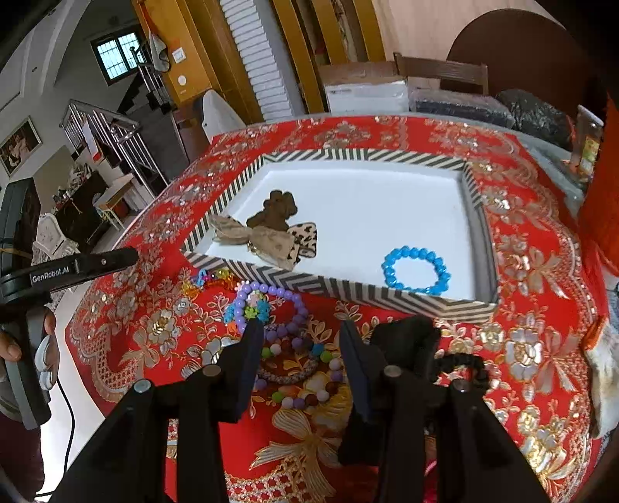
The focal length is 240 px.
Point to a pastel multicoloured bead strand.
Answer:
[306,387]

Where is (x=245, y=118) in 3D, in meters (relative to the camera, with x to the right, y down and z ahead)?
(-0.299, -0.815, 1.122)

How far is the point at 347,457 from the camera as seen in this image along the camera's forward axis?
11.3cm

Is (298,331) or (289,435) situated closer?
(289,435)

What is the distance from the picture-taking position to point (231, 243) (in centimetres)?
29.9

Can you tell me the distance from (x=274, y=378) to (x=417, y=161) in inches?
12.64

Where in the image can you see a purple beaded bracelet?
(288, 306)

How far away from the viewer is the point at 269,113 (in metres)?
1.109

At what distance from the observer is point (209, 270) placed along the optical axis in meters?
0.269

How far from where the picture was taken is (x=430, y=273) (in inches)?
7.84

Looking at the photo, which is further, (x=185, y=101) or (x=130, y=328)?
(x=185, y=101)

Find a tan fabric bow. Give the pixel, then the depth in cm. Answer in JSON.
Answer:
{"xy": [252, 236], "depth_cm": 25.8}

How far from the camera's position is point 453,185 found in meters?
0.266

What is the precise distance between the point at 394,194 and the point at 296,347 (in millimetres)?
223

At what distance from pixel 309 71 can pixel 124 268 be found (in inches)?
45.39

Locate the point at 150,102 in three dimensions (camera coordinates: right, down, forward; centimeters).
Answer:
(-233.1, -255.4, 251.5)

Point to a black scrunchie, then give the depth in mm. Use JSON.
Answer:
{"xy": [460, 364], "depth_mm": 138}

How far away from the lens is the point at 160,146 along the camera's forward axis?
240.1 cm

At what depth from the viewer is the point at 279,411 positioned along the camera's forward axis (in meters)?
0.161

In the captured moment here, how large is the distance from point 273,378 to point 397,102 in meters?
0.741

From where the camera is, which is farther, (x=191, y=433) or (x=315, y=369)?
(x=315, y=369)

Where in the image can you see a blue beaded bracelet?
(416, 270)
